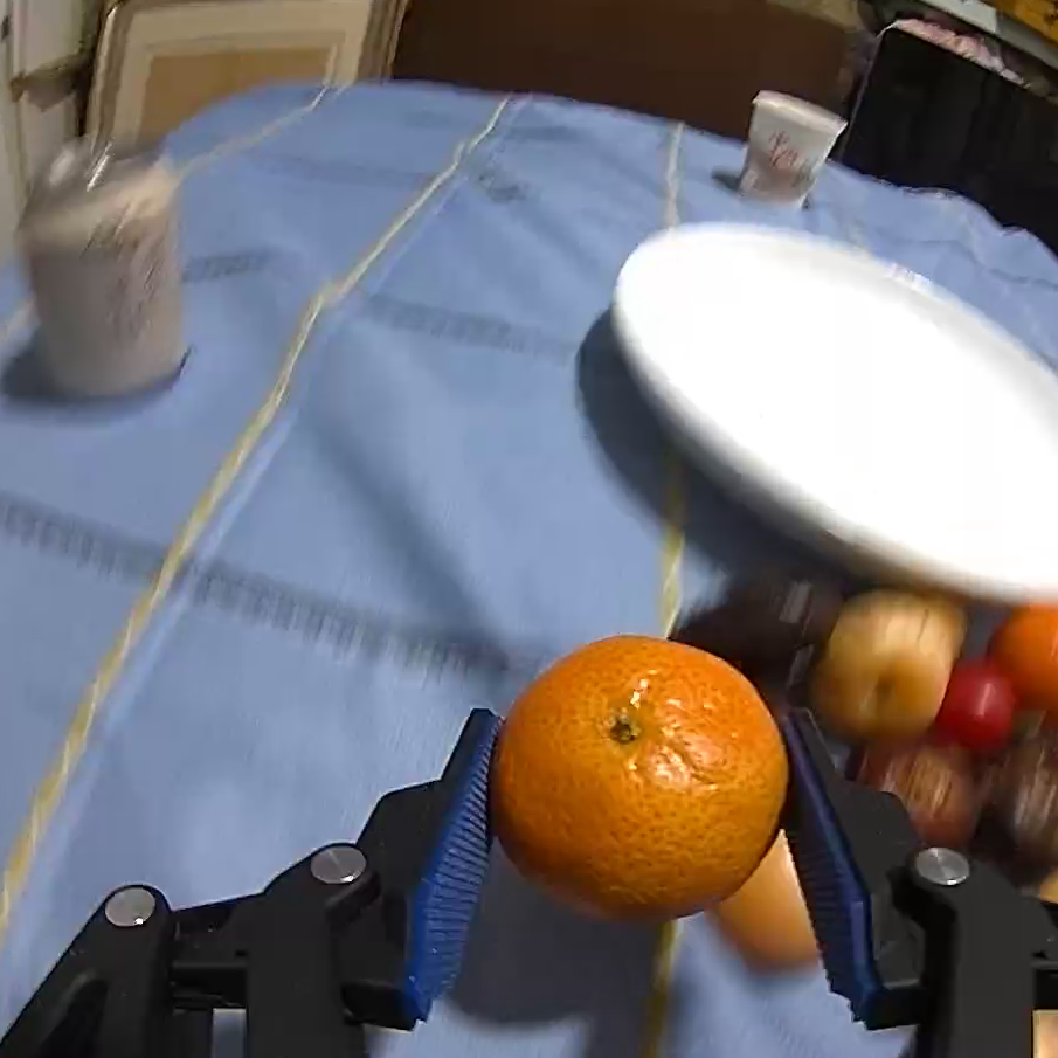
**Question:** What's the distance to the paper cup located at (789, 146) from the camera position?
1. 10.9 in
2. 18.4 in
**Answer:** 2

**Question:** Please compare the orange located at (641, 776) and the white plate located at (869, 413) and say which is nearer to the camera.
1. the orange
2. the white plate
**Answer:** 1

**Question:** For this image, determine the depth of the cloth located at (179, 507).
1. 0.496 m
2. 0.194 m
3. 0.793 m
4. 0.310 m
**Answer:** 2

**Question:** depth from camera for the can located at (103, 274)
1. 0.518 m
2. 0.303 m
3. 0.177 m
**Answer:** 3

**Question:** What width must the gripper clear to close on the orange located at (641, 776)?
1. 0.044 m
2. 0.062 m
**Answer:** 1

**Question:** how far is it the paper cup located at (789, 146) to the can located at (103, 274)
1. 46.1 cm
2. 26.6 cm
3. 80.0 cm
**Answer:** 1

